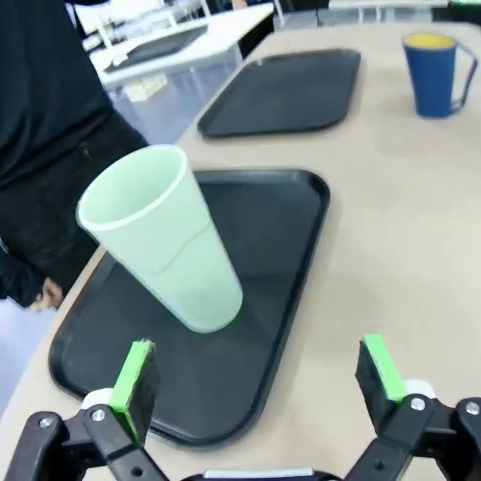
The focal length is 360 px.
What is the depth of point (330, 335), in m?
0.302
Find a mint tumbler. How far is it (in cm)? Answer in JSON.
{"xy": [163, 242], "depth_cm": 23.4}
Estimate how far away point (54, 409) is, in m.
0.322
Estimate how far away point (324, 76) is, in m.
0.632
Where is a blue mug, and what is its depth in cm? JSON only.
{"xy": [434, 73], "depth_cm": 40.6}
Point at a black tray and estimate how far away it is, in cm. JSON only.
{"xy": [284, 252], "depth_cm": 37.4}
